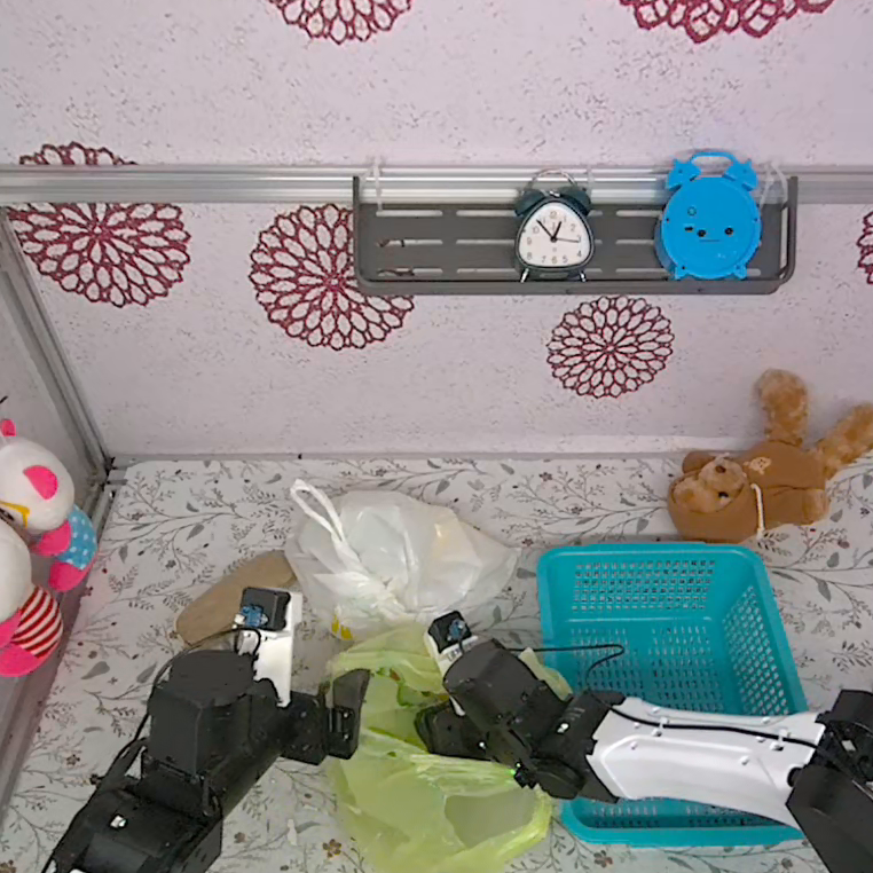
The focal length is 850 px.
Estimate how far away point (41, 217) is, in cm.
98.7
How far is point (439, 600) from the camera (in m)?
0.998
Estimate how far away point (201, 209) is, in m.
0.987
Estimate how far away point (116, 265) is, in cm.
103.9
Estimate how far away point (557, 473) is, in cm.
123.5
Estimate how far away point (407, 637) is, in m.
0.851
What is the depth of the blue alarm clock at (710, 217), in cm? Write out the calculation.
Edge pixels: (657, 217), (762, 217)
Real size ≈ 11.2 cm
Apparent size = 762 − 657 = 105 px
Depth = focal length × real size ÷ apparent size = 850 × 11.2 ÷ 105 = 90.7 cm
